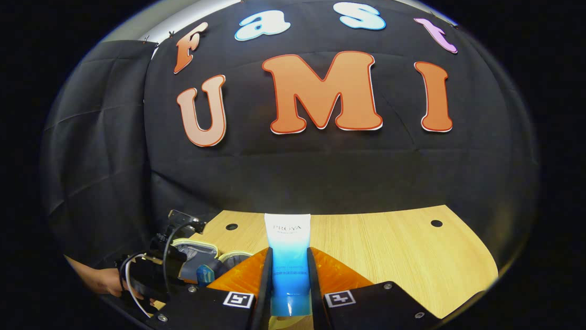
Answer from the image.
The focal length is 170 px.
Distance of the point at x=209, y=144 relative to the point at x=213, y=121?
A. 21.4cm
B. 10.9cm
B
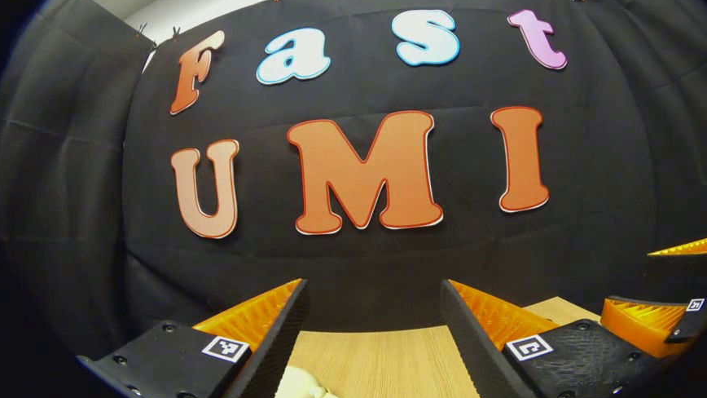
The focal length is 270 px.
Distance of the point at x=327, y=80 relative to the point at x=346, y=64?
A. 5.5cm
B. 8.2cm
B
